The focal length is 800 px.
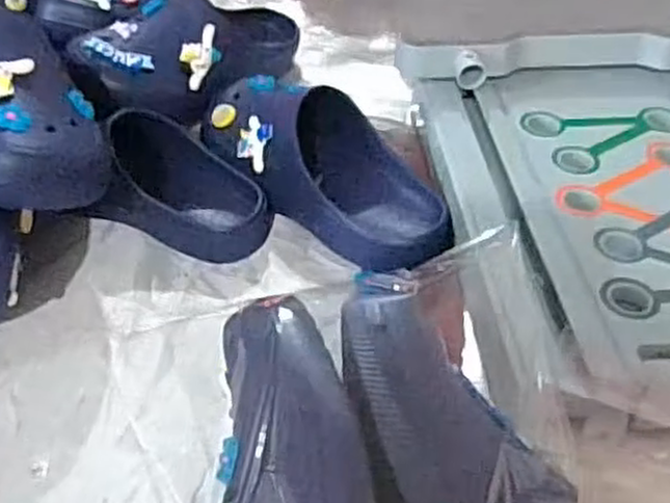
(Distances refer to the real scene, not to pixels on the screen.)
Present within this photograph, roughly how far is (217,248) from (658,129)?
0.404 metres

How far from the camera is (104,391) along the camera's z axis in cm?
58.2

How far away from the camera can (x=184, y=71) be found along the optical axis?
786 mm

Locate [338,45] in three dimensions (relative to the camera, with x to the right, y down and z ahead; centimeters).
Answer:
(0.4, -25.0, 97.1)

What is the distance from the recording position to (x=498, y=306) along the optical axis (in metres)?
0.569

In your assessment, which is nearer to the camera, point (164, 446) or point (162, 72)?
point (164, 446)

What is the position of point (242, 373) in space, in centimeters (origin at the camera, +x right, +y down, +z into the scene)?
(-5.3, 7.1, 46.0)

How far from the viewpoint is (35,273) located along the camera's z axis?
0.666m

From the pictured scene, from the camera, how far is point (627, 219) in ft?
2.074

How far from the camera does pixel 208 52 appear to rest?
2.605 ft

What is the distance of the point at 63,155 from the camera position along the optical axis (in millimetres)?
564

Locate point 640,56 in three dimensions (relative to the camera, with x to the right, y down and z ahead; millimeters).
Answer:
(290, -185, 776)

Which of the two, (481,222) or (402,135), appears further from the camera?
(402,135)

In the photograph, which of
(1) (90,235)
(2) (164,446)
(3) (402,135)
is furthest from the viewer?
(3) (402,135)

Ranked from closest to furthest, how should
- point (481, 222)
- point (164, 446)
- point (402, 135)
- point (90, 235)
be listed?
point (164, 446) → point (481, 222) → point (90, 235) → point (402, 135)

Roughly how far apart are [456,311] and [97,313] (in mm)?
291

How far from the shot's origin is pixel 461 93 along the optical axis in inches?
29.73

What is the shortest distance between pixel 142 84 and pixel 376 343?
1.428 feet

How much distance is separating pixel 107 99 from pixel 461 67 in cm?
33.8

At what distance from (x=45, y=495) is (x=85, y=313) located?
0.162 m

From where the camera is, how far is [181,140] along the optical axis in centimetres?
73.1

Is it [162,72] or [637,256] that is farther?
[162,72]

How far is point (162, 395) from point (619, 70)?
0.523 meters
